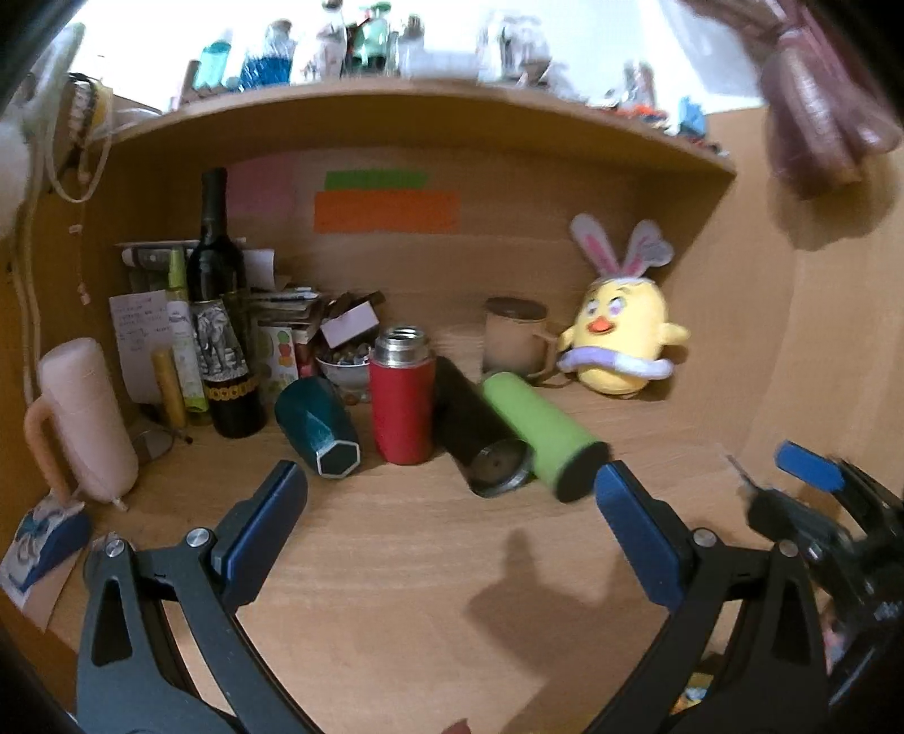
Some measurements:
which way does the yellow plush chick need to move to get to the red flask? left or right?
Left.
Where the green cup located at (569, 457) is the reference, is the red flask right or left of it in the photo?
Left.
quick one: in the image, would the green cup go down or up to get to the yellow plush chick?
Up.
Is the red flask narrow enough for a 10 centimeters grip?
Yes.
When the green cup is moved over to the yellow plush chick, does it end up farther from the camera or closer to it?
Farther.
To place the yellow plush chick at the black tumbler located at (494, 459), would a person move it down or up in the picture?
Down.
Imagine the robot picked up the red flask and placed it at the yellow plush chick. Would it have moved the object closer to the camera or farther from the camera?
Farther.
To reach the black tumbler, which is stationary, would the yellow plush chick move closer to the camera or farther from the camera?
Closer.
